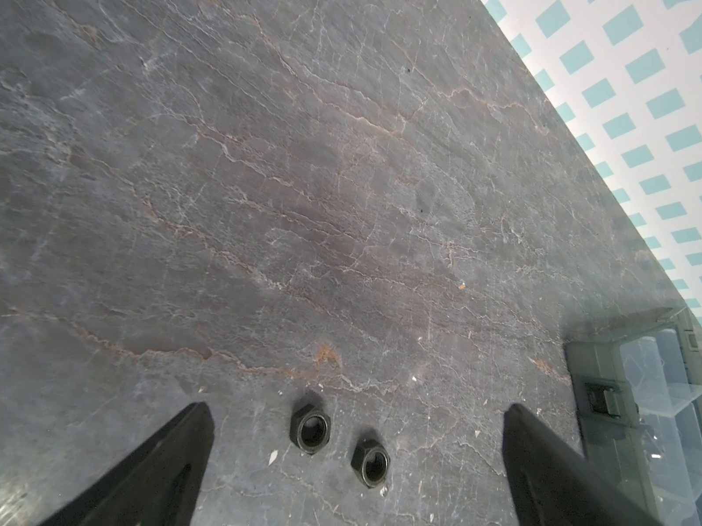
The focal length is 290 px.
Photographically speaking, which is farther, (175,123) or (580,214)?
(580,214)

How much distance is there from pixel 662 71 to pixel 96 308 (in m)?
0.62

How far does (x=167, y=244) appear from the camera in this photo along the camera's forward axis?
0.523 feet

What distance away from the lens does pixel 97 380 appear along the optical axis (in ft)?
0.45

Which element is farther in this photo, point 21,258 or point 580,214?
point 580,214

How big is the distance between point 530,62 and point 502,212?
0.27 m

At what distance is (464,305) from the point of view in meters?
0.26

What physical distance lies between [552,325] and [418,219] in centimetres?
20.1

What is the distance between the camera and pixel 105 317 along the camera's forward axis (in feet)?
0.47

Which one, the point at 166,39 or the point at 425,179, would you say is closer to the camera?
the point at 166,39

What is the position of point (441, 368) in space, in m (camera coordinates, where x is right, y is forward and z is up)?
(0.072, 0.236, -0.078)

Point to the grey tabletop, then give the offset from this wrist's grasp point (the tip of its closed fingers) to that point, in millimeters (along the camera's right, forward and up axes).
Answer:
[246,205], offset (-65, 87, 82)

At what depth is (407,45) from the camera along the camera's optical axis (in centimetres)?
28.3

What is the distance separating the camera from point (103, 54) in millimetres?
159

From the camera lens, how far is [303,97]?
216 mm

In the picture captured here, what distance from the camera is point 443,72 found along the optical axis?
30.3 centimetres

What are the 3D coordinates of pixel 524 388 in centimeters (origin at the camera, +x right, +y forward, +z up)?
(16.5, 28.0, -11.1)

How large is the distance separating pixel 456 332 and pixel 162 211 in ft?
0.75
